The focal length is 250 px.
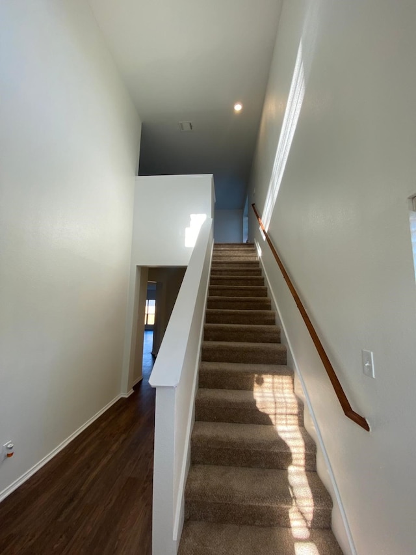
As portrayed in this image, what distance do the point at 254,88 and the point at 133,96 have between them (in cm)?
201

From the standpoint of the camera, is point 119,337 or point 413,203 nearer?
point 413,203

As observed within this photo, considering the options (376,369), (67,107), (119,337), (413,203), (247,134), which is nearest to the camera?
(413,203)

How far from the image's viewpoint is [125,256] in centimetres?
393

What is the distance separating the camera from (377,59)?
1085mm

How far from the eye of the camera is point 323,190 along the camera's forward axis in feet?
5.52

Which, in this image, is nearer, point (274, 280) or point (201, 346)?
point (201, 346)

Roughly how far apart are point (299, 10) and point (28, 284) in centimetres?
342

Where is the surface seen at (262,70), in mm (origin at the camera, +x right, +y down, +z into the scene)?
(825, -3143, 3799)

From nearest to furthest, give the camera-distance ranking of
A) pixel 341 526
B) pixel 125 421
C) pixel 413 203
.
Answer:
pixel 413 203, pixel 341 526, pixel 125 421

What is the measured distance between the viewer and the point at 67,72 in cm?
247

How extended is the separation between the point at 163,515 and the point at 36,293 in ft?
5.91

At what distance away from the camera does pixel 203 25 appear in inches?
123

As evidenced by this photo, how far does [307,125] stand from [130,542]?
3.05 metres

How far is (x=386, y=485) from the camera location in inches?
40.7

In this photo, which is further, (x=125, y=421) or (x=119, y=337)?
(x=119, y=337)

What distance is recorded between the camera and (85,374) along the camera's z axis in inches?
110

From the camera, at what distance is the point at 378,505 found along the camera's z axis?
1.07 metres

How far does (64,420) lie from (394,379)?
2.74 meters

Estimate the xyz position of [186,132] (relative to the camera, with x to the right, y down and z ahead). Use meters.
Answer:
(-0.45, -2.98, 5.13)

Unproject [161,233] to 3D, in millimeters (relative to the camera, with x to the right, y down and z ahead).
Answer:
(-783, -745, 4211)

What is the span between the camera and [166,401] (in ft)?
4.04

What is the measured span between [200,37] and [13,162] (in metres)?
3.02
